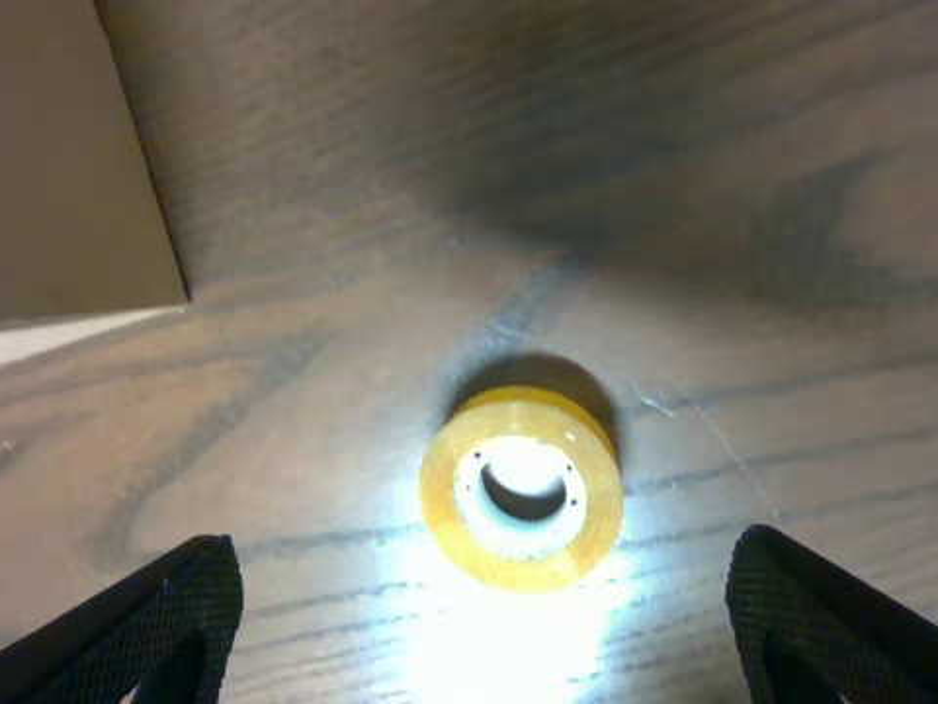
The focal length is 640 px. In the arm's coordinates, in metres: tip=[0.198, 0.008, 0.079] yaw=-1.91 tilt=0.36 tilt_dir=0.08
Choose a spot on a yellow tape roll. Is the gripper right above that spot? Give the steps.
Yellow tape roll: pixel (520, 427)
Spot straight below the gripper: (524, 448)
Error right in the picture ≈ 0.000 m
Error up in the picture ≈ 0.006 m
Picture right, in the arm's axes = (cos(yaw), sin(yaw)) = (cos(-1.91), sin(-1.91)) = (-0.333, -0.943)
Picture up, in the arm's axes = (-sin(yaw), cos(yaw)) = (0.943, -0.333)
Move = error right * picture right + error up * picture up = 0.000 * (-0.333, -0.943) + 0.006 * (0.943, -0.333) = (0.006, -0.002) m
Target = tip + move = (0.198, 0.008) + (0.006, -0.002) = (0.204, 0.006) m
Distance to move = sqrt(0.006^2 + (-0.002)^2) = 0.006 m
Lined up (within 0.02 m)? 0.006 < 0.02, so yes
